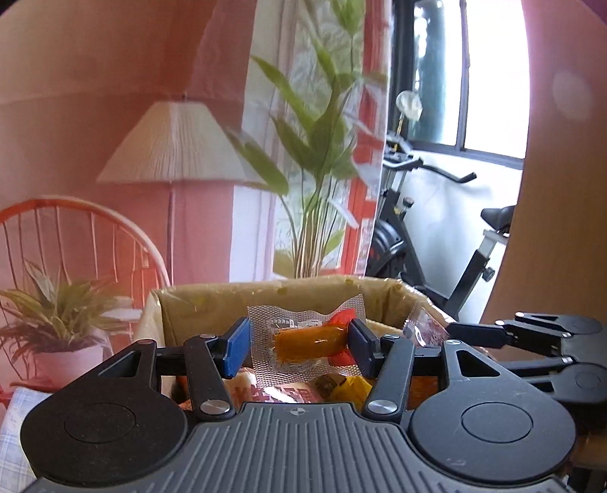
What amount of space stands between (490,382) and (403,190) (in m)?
1.396

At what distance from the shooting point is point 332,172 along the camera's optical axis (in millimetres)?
553

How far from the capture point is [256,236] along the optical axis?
50.5 cm

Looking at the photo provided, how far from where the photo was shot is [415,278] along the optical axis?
3.842ft

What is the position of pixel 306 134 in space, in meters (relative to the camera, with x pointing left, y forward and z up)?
(-0.017, 0.494, 0.225)

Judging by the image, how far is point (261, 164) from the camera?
1.517 feet

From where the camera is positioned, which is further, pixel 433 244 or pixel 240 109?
pixel 433 244

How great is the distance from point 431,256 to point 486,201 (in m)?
0.435

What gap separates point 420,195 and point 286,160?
116.4 centimetres

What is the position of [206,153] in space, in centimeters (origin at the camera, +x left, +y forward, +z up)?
(13.8, 39.5, 15.6)

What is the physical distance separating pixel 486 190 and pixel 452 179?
0.185 m

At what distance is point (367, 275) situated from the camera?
1.433 metres

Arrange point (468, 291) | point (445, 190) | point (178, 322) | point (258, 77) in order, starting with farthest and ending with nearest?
point (445, 190)
point (468, 291)
point (258, 77)
point (178, 322)

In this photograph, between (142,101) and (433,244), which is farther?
(433,244)

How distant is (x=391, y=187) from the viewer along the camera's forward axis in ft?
4.270

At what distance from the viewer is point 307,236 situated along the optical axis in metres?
0.568

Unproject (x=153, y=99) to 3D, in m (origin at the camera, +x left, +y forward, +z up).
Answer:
(0.201, 0.313, 0.218)

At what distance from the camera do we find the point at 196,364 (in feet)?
0.262

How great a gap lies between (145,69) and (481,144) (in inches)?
59.77

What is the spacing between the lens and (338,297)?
1.077 feet

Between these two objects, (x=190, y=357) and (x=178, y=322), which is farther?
(x=178, y=322)

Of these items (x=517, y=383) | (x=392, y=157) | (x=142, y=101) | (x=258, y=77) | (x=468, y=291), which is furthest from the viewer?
(x=392, y=157)

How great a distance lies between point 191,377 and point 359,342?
2.81 inches
